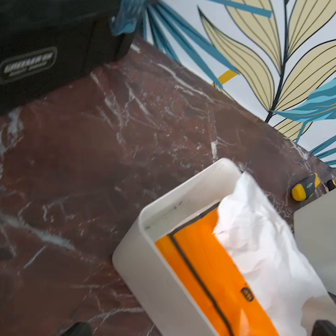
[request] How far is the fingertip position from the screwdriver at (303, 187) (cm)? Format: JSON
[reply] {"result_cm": 43}
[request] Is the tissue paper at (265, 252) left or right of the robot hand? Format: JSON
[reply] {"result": "right"}
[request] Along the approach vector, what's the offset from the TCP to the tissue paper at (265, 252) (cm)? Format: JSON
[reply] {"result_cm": 11}
